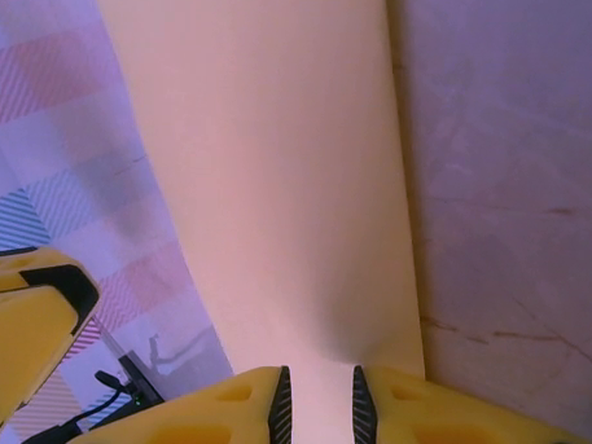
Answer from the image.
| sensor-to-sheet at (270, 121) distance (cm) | 8.5 |
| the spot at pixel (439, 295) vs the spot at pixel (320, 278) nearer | spot at pixel (439, 295) |
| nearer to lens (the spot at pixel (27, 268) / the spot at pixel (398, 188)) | spot at pixel (398, 188) |
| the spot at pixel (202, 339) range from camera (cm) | 21.4 |
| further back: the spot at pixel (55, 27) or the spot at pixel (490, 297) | spot at pixel (55, 27) |
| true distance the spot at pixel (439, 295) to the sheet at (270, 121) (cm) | 3.9 |
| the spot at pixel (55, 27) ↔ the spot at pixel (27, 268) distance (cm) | 8.2 |
